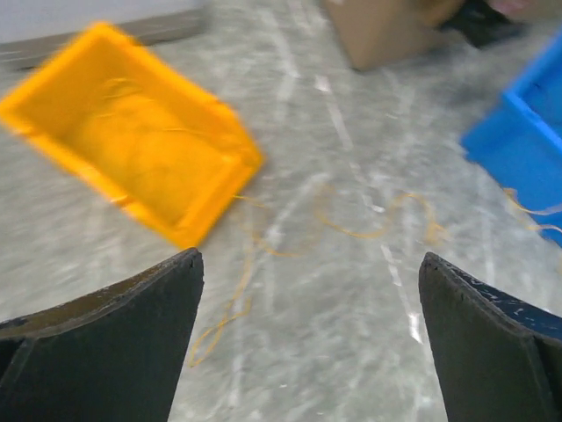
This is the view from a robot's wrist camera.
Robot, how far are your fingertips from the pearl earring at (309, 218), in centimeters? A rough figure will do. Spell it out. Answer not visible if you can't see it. not visible
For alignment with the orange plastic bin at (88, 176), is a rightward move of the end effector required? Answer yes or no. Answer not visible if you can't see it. no
